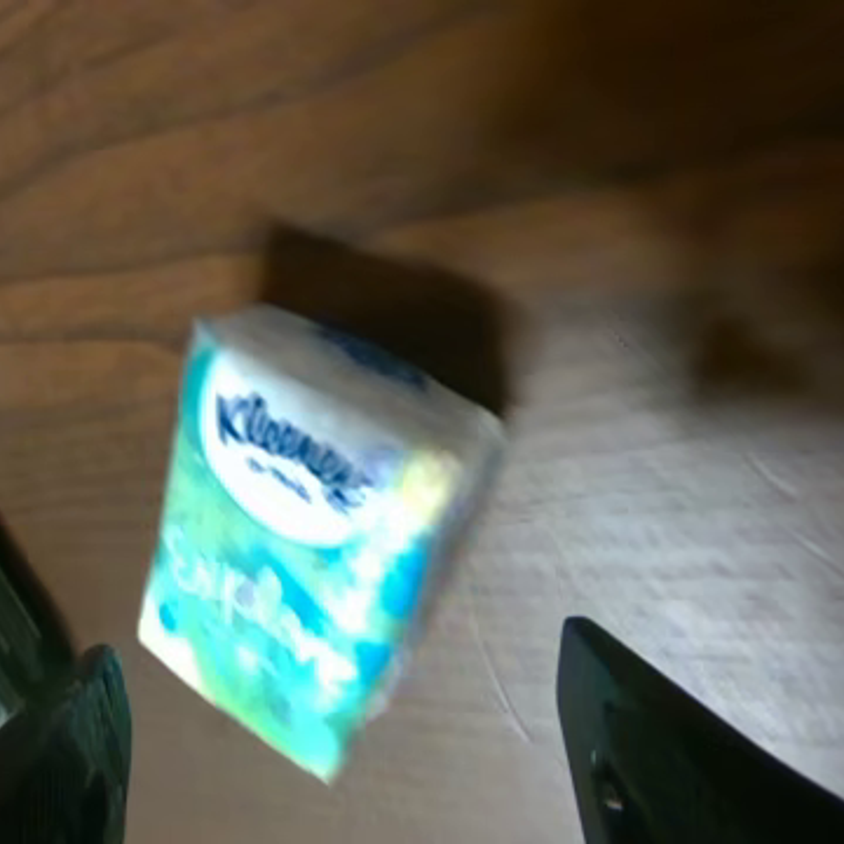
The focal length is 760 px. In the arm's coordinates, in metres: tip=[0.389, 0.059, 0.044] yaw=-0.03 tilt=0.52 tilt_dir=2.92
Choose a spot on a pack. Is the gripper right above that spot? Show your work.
Pack: at (317, 563)
Where the gripper would land: (406, 597)
Gap right in the picture ~ -0.014 m
Gap up in the picture ~ 0.003 m
Picture right, in the arm's axes = (cos(yaw), sin(yaw)) = (cos(-0.03), sin(-0.03)) = (1.000, -0.030)
Picture up, in the arm's axes = (-sin(yaw), cos(yaw)) = (0.030, 1.000)
Move = gap right * picture right + gap up * picture up = -0.014 * (1.000, -0.030) + 0.003 * (0.030, 1.000) = (-0.014, 0.003) m
New position = tip + move = (0.389, 0.059) + (-0.014, 0.003) = (0.375, 0.062) m
Length of the move = sqrt((-0.014)**2 + 0.003**2) = 0.014 m
Lined up (within 0.02 m)? 0.014 < 0.02, so yes
